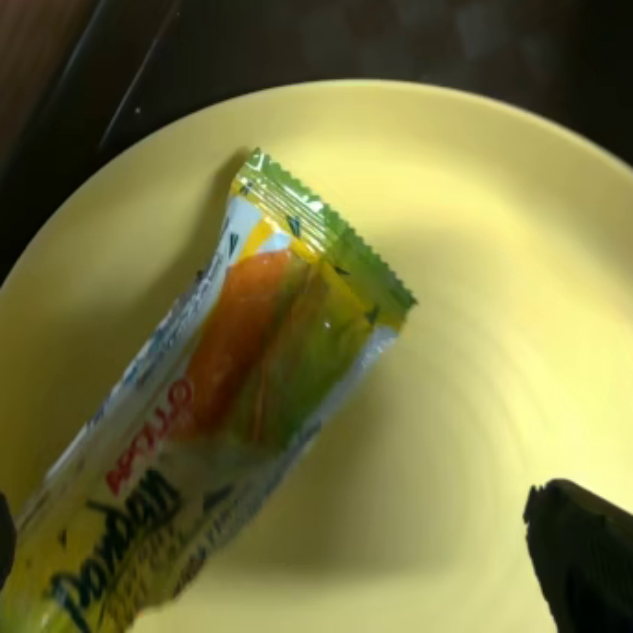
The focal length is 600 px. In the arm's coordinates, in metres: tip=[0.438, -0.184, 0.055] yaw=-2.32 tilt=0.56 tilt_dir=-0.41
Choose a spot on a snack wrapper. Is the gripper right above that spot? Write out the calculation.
Snack wrapper: pixel (268, 340)
Where the gripper would land: (305, 457)
Error right in the picture ≈ -0.008 m
Error up in the picture ≈ 0.028 m
Picture right, in the arm's axes = (cos(yaw), sin(yaw)) = (cos(-2.32), sin(-2.32)) = (-0.681, -0.732)
Picture up, in the arm's axes = (-sin(yaw), cos(yaw)) = (0.732, -0.681)
Move = error right · picture right + error up · picture up = -0.008 · (-0.681, -0.732) + 0.028 · (0.732, -0.681) = (0.026, -0.013) m
Goal = tip + move = (0.438, -0.184) + (0.026, -0.013) = (0.464, -0.197) m
Distance to move = √(0.026² + (-0.013)²) = 0.029 m
Lined up (within 0.02 m)? 0.029 ≥ 0.02, so no
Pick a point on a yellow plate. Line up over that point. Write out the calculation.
Yellow plate: pixel (584, 366)
Where the gripper would land: (305, 457)
Error right in the picture ≈ 0.064 m
Error up in the picture ≈ 0.022 m
Picture right, in the arm's axes = (cos(yaw), sin(yaw)) = (cos(-2.32), sin(-2.32)) = (-0.681, -0.732)
Picture up, in the arm's axes = (-sin(yaw), cos(yaw)) = (0.732, -0.681)
Move = error right · picture right + error up · picture up = 0.064 · (-0.681, -0.732) + 0.022 · (0.732, -0.681) = (-0.027, -0.062) m
Goal = tip + move = (0.438, -0.184) + (-0.027, -0.062) = (0.411, -0.246) m
Distance to move = √((-0.027)² + (-0.062)²) = 0.068 m
Lined up before moving (within 0.02 m)? 0.068 ≥ 0.02, so no
